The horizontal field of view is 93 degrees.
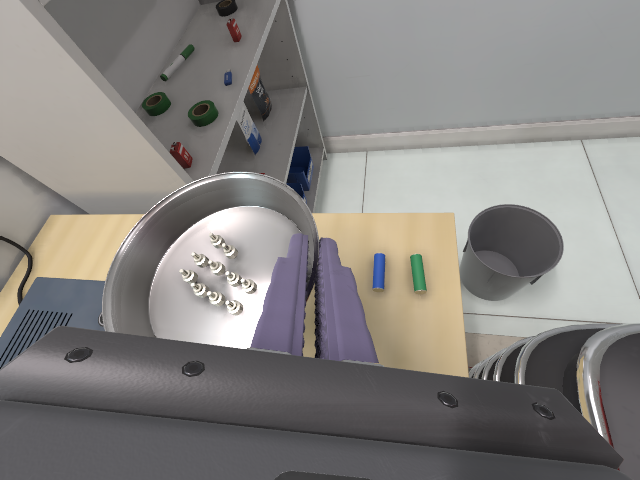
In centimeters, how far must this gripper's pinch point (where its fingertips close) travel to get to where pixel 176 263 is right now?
11.3

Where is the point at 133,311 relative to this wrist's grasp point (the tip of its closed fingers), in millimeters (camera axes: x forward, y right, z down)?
(5, -125, 42)

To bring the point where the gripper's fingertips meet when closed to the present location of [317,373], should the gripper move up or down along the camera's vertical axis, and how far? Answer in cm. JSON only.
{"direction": "down", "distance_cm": 2.3}

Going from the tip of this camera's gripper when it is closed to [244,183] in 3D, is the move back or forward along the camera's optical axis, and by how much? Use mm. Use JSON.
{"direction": "forward", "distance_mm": 30}

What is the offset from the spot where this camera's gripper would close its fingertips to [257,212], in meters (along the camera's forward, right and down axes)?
(0.042, -0.046, -0.031)

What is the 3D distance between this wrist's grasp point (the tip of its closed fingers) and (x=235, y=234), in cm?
7.2

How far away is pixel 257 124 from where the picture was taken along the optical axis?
113.6 centimetres

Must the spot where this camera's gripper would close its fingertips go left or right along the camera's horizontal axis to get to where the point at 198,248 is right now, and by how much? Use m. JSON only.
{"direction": "left", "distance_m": 0.092}

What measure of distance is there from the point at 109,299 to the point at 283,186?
0.14 metres

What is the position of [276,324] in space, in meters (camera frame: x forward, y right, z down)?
(0.104, -0.015, 0.029)

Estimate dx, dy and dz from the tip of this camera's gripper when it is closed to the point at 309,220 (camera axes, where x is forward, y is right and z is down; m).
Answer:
(-0.006, -0.001, -0.021)

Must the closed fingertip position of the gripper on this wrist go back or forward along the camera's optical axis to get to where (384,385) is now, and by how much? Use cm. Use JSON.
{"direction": "back", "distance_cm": 13.6}

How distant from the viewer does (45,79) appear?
1.171ft

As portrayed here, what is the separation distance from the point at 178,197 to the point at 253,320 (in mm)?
115

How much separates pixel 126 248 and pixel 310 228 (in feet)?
0.45

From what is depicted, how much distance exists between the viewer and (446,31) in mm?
1009

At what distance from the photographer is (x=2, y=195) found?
527mm

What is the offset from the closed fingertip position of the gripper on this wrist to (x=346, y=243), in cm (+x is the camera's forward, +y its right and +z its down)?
(21.6, 4.3, -0.3)

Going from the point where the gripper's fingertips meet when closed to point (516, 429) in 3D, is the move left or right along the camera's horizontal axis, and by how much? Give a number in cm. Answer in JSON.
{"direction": "right", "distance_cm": 4.9}

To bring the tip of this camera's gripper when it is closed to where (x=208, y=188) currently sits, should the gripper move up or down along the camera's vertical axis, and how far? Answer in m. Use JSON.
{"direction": "up", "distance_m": 0.049}
